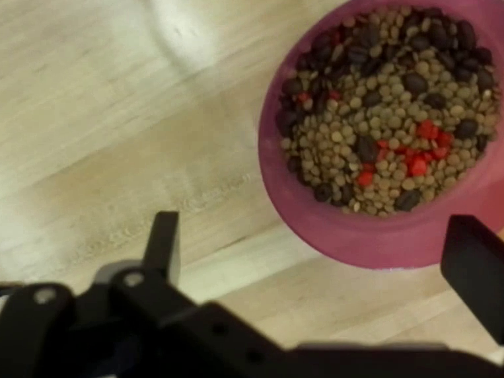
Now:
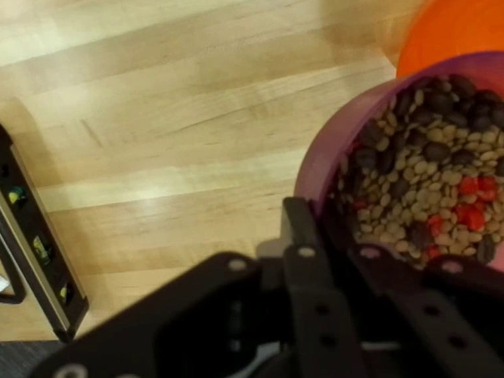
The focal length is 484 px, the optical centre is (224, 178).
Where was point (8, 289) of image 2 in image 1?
out of view
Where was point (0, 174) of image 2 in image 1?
out of view
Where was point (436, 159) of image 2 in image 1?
moved
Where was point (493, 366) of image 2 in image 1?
on the gripper
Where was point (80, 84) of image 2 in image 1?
hidden
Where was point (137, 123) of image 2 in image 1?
hidden
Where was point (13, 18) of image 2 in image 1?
hidden
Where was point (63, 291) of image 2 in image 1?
out of view
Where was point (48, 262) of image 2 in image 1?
out of view
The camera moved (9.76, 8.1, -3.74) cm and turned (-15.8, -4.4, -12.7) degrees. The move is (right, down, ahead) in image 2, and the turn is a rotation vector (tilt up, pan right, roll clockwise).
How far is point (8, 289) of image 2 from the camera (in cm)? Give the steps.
Same point in image 1: out of view, so can't triangulate
Depth by eye: about 50.8 cm
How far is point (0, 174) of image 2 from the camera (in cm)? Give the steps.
Same point in image 1: out of view, so can't triangulate
Depth by eye: about 37.5 cm
